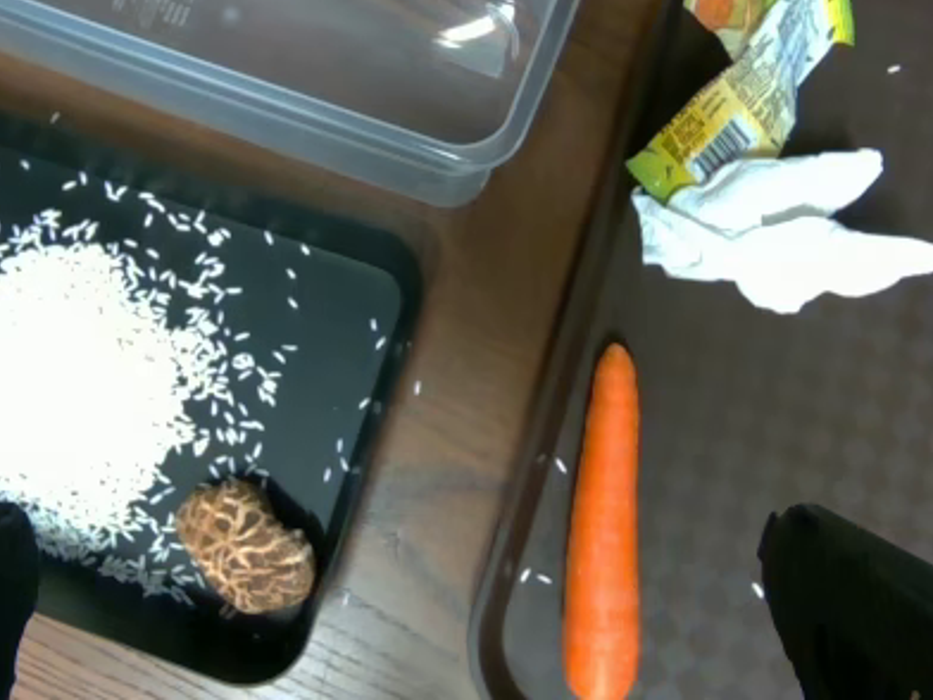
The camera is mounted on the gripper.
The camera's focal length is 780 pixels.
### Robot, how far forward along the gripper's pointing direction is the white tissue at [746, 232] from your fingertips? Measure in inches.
9.1 in

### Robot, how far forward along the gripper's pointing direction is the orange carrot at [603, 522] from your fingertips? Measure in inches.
6.6 in

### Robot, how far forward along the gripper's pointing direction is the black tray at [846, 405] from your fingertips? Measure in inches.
8.3 in

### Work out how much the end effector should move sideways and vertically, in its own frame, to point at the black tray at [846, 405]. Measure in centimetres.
Right 19.5 cm, down 13.1 cm

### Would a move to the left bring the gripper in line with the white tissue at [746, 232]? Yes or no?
No

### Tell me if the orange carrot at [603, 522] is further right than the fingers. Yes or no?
Yes

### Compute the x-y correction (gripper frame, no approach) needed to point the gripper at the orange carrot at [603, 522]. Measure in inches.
Right 3.2 in, down 6.2 in

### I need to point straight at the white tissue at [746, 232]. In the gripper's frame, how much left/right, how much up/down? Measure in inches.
Right 5.7 in, down 2.2 in

